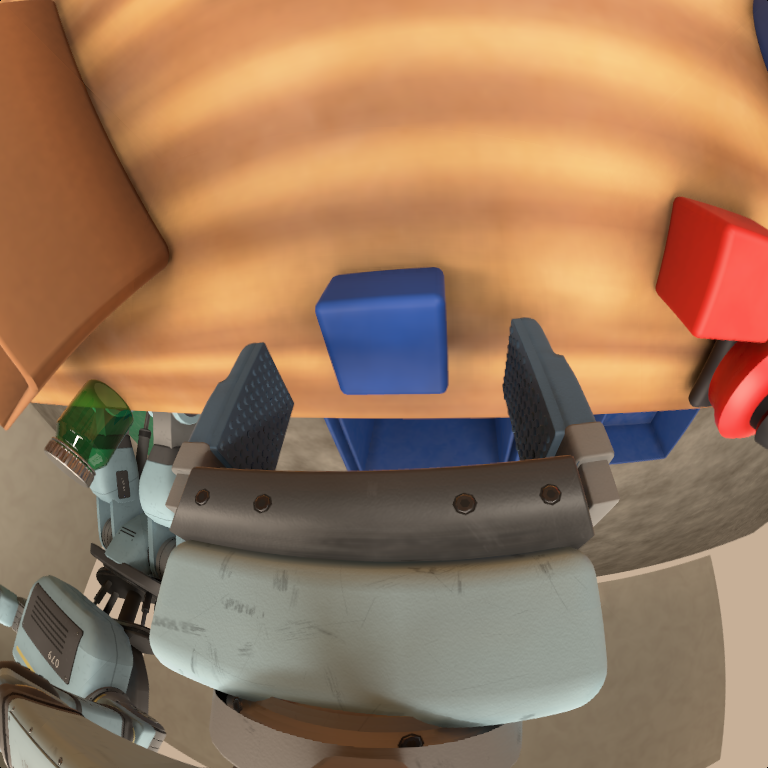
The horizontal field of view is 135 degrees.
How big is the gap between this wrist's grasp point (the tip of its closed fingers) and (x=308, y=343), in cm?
6.0

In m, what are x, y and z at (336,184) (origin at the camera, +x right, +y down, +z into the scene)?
(-0.019, -0.078, 0.111)

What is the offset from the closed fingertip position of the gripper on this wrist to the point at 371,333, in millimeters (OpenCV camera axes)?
(-7, -12, -7)

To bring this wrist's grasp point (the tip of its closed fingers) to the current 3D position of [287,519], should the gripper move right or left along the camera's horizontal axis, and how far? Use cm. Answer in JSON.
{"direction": "left", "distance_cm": 2.2}

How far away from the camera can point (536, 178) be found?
97mm

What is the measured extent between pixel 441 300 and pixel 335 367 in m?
0.05

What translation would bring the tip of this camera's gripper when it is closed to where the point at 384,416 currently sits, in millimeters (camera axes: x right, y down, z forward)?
(-2, 28, 74)

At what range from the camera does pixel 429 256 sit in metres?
0.13

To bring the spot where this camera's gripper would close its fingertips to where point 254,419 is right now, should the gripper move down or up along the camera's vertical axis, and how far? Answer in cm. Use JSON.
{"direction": "down", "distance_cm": 2.1}

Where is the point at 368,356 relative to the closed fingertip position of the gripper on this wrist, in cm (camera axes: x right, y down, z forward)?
(-0.8, -0.4, 0.1)

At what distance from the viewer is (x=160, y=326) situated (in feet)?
0.58

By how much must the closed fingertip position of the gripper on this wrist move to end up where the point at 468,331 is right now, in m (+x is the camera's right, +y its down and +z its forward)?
(0.039, -0.018, 0.021)

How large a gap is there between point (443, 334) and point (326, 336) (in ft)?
0.15

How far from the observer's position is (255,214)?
0.401 ft

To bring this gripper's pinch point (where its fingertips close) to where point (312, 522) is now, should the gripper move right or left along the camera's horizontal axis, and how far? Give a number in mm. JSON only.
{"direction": "left", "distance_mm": 17}

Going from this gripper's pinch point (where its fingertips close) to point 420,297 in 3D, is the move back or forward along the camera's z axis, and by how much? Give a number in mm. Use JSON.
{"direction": "back", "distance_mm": 19}

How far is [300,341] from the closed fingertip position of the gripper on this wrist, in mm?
63

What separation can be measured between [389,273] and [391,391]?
0.168ft

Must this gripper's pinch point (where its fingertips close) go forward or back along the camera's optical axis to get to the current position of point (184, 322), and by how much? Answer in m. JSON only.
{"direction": "forward", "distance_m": 0.040}

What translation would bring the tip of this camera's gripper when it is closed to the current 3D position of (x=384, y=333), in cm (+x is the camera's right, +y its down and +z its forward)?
(-0.2, -1.2, -0.8)
